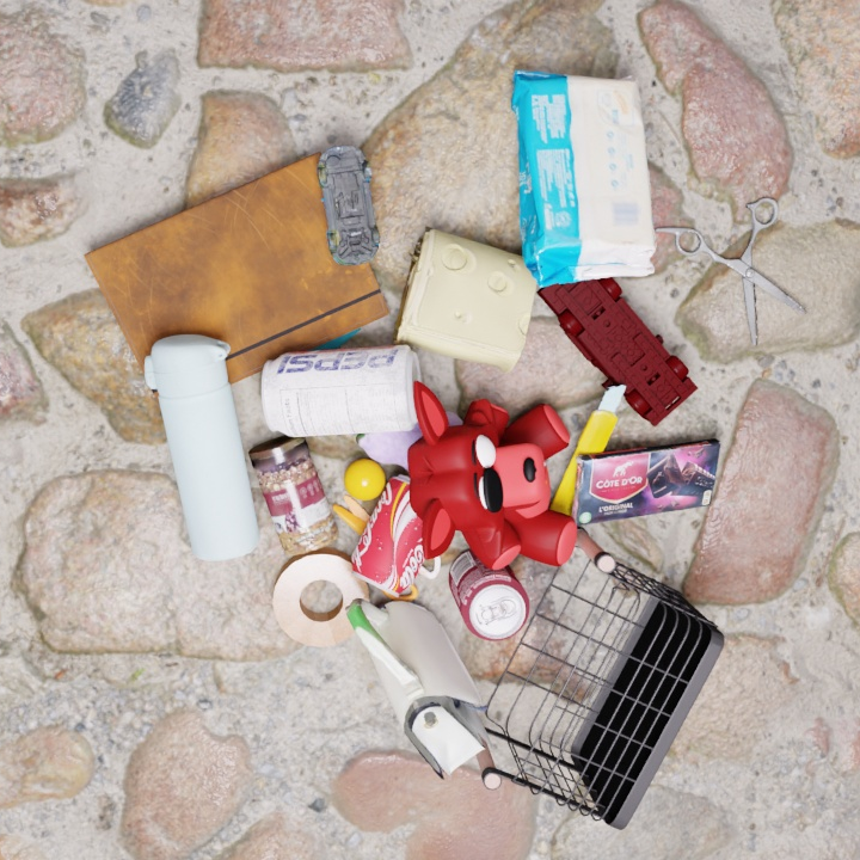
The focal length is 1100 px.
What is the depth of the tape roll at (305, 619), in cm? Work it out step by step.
Edges: (322, 548), (322, 646)
Actual span ≈ 9.6 cm
Span in pixels = 646 - 548 = 98 px
Distance from the camera = focal length · actual span / span in pixels = 1100 · 9.6 / 98 = 107.8 cm
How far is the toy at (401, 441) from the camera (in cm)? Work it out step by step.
Edges: (360, 448), (462, 422)
Actual span ≈ 10.1 cm
Span in pixels = √((462 - 360)² + (448 - 422)²) = 105 px
Distance from the camera = focal length · actual span / span in pixels = 1100 · 10.1 / 105 = 105.8 cm
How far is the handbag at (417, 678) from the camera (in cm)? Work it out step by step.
Edges: (358, 599), (448, 777)
Actual span ≈ 18.3 cm
Span in pixels = √((448 - 358)² + (777 - 599)²) = 199 px
Distance from the camera = focal length · actual span / span in pixels = 1100 · 18.3 / 199 = 101.2 cm
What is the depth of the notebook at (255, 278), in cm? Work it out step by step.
Edges: (119, 328), (374, 217)
Actual span ≈ 25.8 cm
Span in pixels = √((374 - 119)² + (328 - 217)²) = 278 px
Distance from the camera = focal length · actual span / span in pixels = 1100 · 25.8 / 278 = 102.1 cm
